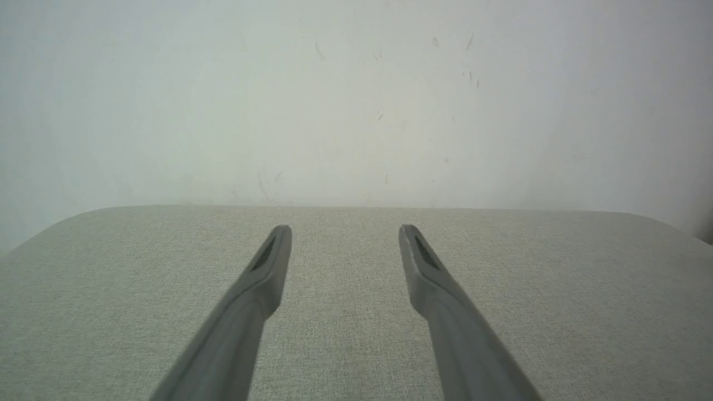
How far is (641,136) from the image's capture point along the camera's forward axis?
1.988 ft

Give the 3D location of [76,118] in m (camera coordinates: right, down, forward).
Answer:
(-0.520, -0.141, 0.489)

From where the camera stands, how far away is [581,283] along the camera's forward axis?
11.47 inches

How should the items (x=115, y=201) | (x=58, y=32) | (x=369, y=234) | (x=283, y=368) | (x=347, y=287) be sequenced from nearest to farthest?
(x=283, y=368)
(x=347, y=287)
(x=369, y=234)
(x=58, y=32)
(x=115, y=201)

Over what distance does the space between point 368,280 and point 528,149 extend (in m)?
0.520

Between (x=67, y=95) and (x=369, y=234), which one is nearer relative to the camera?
(x=369, y=234)

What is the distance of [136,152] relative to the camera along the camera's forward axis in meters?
0.530

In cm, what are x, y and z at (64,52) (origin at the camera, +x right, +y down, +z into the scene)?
(-49.2, -24.0, 43.6)

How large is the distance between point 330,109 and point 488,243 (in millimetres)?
355

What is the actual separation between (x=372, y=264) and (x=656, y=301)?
303 millimetres

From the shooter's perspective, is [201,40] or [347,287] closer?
[347,287]

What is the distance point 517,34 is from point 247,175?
58.1 centimetres

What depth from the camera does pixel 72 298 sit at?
24.5 centimetres

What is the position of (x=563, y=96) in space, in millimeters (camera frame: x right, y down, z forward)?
(425, -199, 545)

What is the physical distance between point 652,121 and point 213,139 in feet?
3.126

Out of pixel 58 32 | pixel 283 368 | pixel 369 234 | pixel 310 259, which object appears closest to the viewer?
pixel 283 368

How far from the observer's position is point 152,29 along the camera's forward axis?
435 millimetres

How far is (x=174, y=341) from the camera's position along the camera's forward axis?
0.689 ft

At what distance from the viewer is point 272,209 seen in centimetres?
43.6

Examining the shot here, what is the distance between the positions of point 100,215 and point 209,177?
194mm

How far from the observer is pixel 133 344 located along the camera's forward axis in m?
0.207

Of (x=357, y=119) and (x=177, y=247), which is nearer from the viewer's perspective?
(x=177, y=247)

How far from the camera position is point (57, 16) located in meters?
0.410
